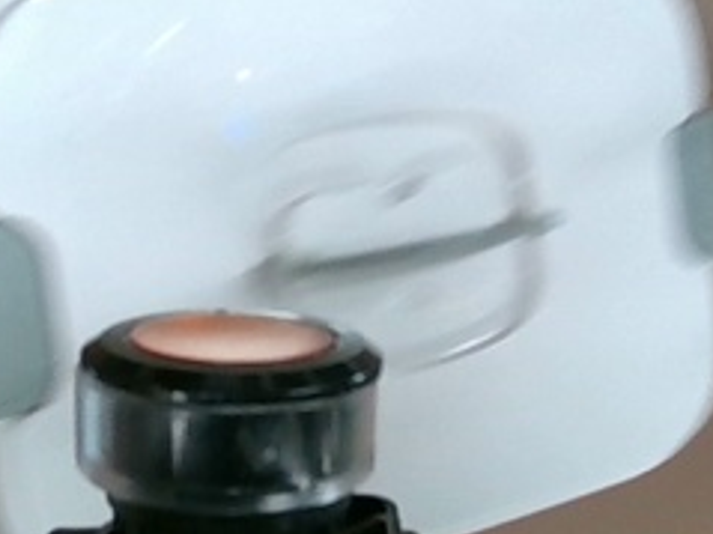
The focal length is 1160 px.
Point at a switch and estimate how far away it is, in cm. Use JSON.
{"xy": [222, 440], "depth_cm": 12.6}
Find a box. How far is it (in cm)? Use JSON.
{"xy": [326, 216], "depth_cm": 43.4}
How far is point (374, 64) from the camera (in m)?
0.443
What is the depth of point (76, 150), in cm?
39.3
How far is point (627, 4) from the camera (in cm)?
49.7
